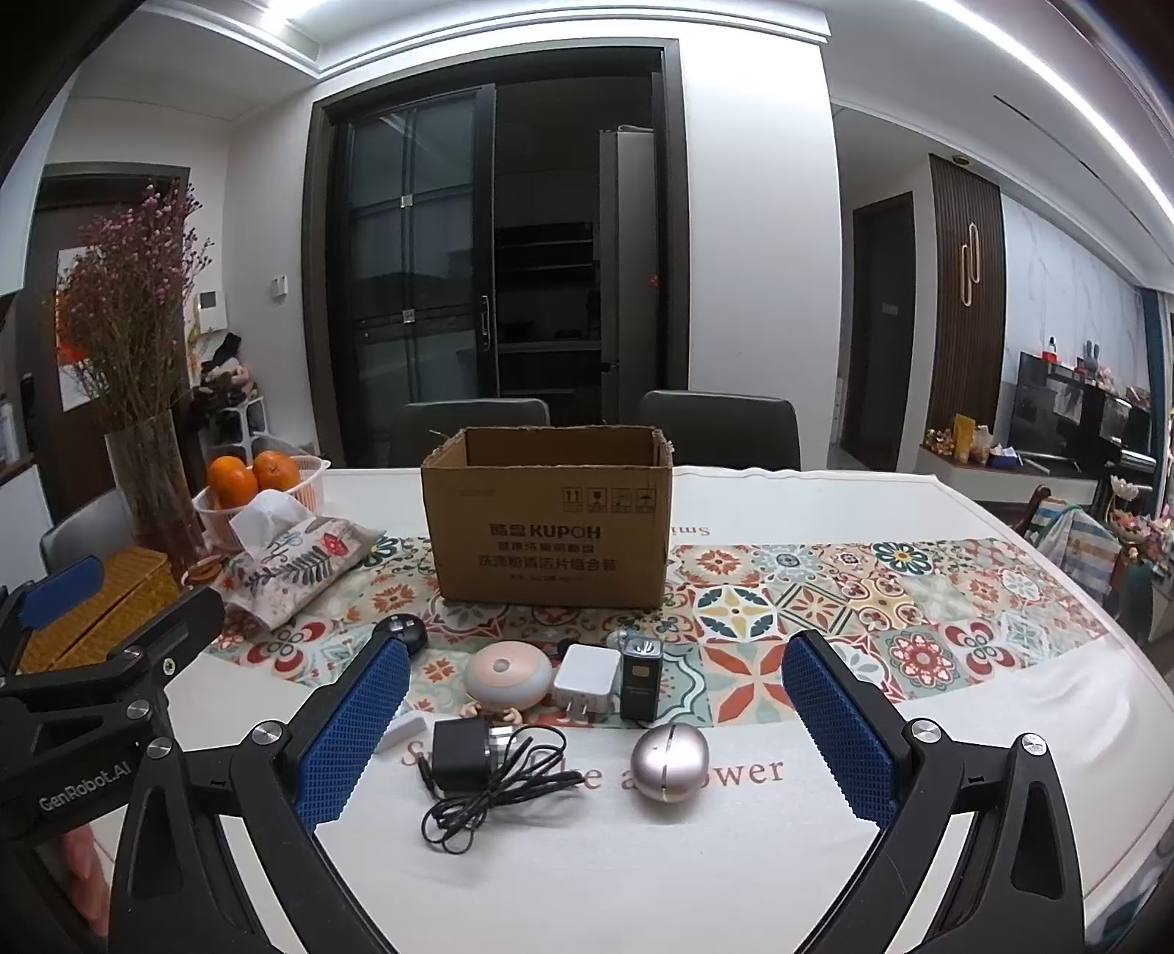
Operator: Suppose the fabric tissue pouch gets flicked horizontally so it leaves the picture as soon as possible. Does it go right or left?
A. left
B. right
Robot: A
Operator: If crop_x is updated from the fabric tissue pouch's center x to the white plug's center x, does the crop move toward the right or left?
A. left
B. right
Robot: B
